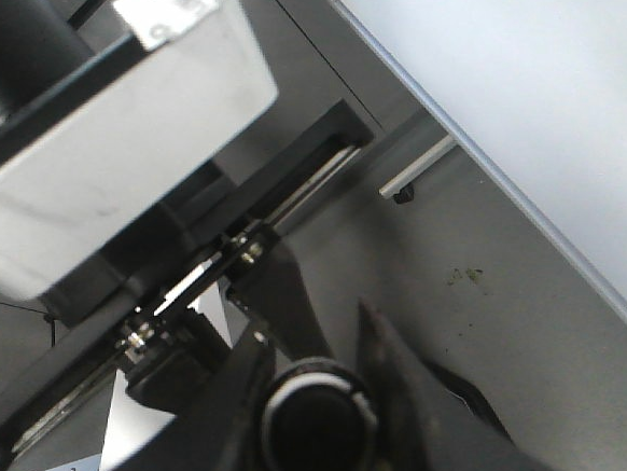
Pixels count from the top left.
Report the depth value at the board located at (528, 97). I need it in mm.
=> 405 mm
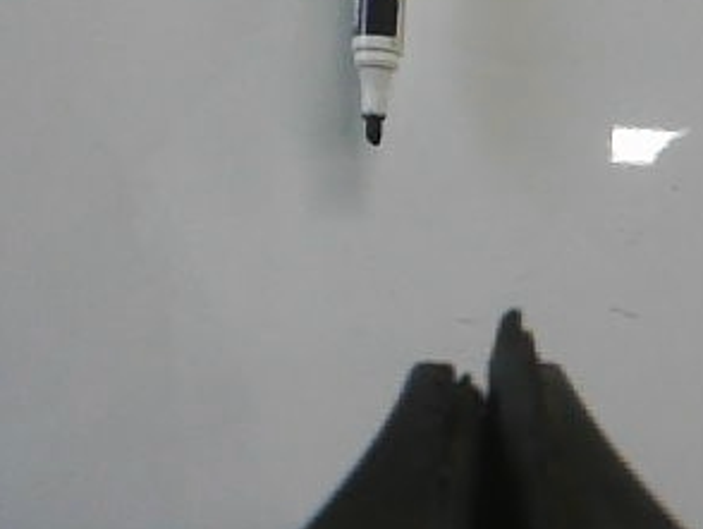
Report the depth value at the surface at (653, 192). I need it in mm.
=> 342 mm
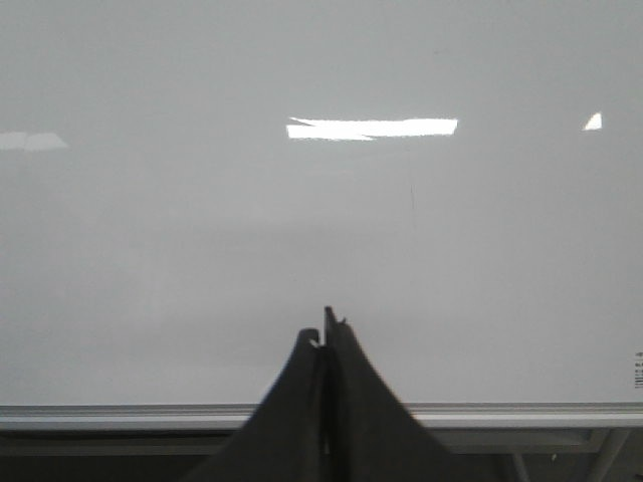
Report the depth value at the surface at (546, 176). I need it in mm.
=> 341 mm
